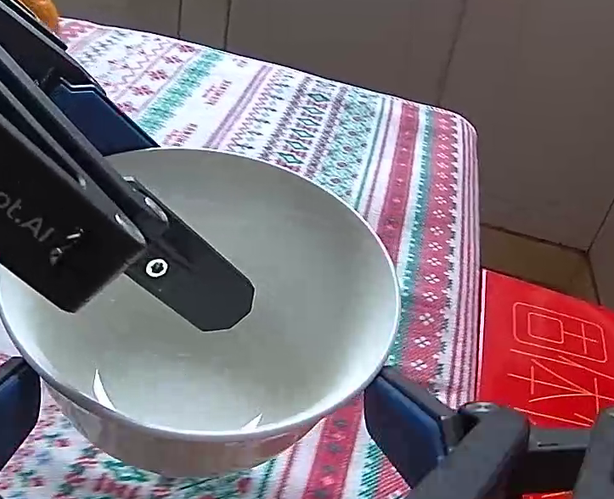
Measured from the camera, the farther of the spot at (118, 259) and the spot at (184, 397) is the spot at (184, 397).
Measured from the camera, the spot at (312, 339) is 17.5 cm away.
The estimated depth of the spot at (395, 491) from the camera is 22.5 cm.
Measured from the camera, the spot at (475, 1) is 93.8 cm away.
